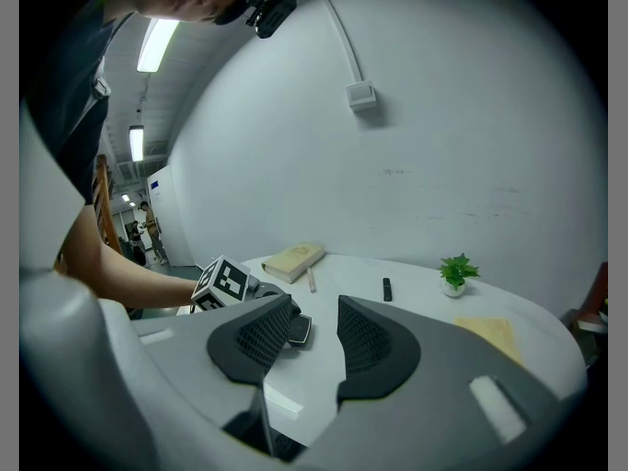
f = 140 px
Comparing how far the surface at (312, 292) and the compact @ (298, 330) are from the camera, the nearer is the compact @ (298, 330).
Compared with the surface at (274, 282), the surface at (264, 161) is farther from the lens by 17.6 centimetres.
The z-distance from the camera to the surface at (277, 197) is 66.2 centimetres.
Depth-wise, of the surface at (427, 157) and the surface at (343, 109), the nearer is the surface at (427, 157).
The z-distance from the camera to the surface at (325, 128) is 45.0 centimetres.
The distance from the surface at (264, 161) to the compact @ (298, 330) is 70.6 centimetres.
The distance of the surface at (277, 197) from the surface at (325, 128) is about 37.6 centimetres.
